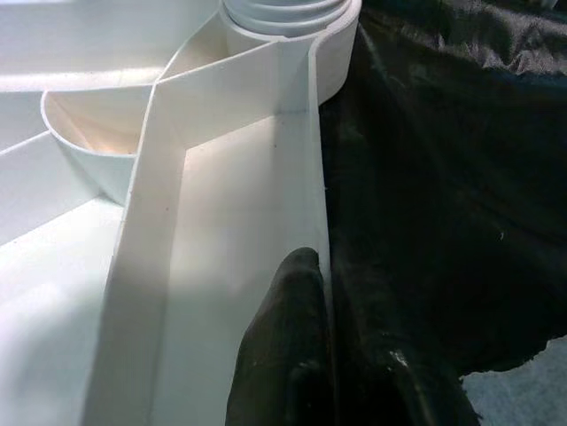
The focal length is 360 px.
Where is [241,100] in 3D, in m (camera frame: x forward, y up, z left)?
(0.161, 0.050, 0.022)

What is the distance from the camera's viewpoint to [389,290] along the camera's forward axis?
6.9 cm

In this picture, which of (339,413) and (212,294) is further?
(212,294)

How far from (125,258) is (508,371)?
12.7 cm

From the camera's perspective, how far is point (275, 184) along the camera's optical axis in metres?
0.148

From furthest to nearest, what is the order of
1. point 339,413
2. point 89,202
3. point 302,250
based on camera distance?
point 89,202 > point 302,250 > point 339,413

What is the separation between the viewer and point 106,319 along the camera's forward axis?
102 millimetres

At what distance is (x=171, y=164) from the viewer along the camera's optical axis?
0.156 meters

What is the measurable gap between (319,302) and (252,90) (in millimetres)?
117

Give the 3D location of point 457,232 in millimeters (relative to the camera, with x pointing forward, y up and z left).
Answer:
(131, -7, -61)

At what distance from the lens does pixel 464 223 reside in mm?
133

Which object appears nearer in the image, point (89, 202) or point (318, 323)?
point (318, 323)

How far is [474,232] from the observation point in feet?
0.432

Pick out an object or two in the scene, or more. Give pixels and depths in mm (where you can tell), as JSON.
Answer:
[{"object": "socket", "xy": [283, 19], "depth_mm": 152}, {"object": "rim wall", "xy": [298, 178]}]

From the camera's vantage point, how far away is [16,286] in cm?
13.9

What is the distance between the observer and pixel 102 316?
0.342 ft

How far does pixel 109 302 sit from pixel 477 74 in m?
0.189

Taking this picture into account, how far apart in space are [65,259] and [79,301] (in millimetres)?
23
